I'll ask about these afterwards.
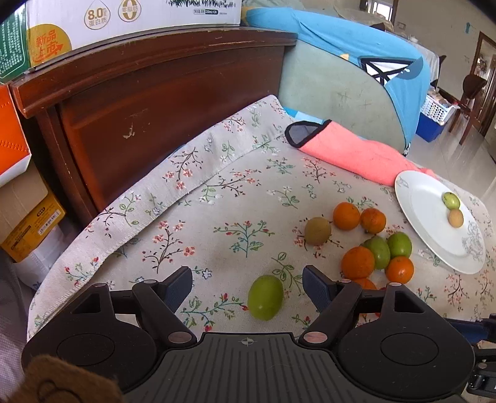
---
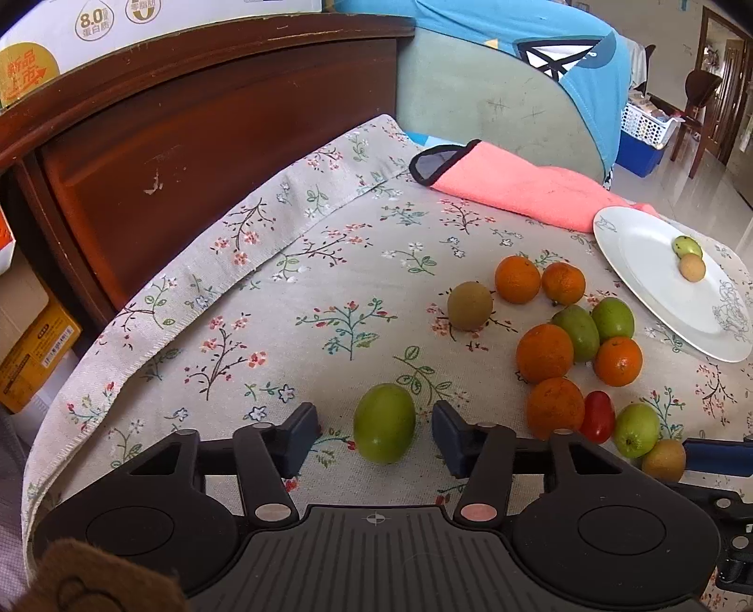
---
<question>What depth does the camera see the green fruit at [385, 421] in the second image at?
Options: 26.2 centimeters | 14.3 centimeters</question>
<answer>14.3 centimeters</answer>
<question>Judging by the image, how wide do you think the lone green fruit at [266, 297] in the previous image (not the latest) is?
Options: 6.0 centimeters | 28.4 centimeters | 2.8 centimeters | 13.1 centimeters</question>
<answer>2.8 centimeters</answer>
